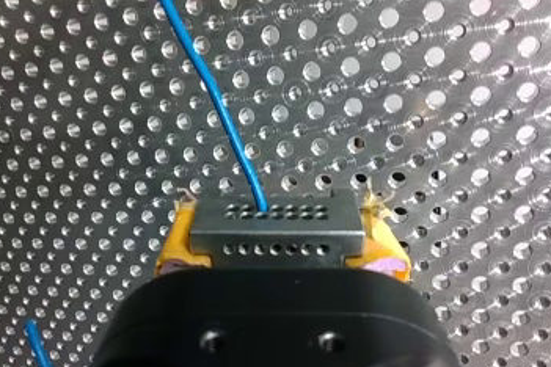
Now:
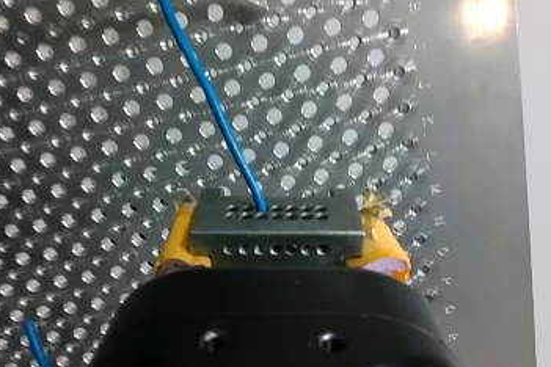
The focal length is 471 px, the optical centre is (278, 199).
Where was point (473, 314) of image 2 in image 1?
out of view
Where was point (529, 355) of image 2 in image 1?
out of view
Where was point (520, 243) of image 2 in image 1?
out of view
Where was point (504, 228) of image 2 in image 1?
out of view
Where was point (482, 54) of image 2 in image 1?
out of view
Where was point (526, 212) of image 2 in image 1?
out of view
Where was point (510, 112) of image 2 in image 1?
out of view
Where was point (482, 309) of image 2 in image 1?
out of view
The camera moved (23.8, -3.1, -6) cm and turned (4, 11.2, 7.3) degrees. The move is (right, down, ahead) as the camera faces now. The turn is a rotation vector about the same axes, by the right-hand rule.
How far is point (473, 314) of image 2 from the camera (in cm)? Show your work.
Same point in image 1: out of view, so can't triangulate
Estimated depth ≈ 32.6 cm
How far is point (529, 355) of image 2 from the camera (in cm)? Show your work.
Same point in image 1: out of view, so can't triangulate
Estimated depth ≈ 33.6 cm
